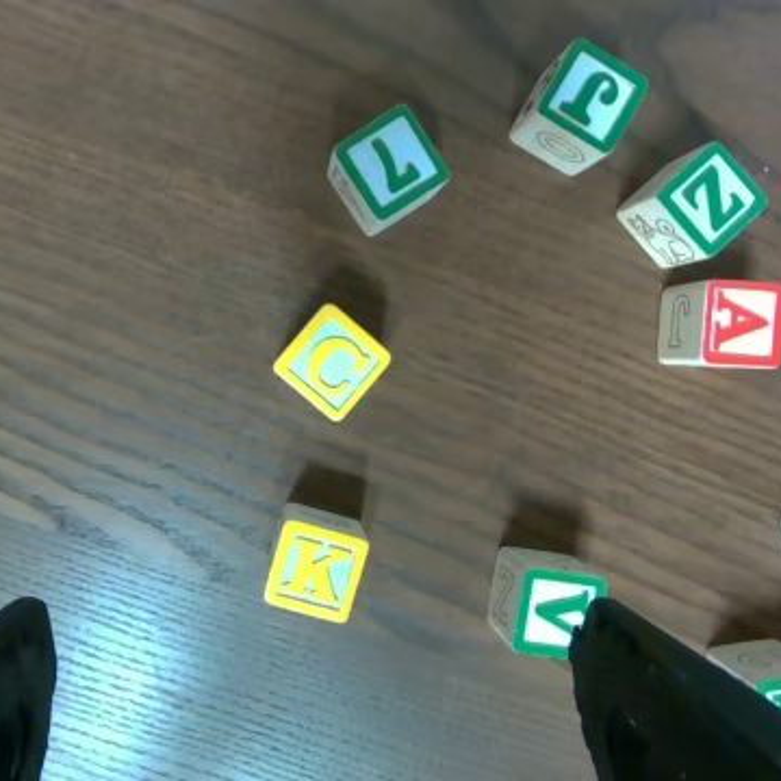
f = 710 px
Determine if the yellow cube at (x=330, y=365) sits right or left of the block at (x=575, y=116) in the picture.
Left
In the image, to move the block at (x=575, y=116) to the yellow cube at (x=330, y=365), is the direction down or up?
Down
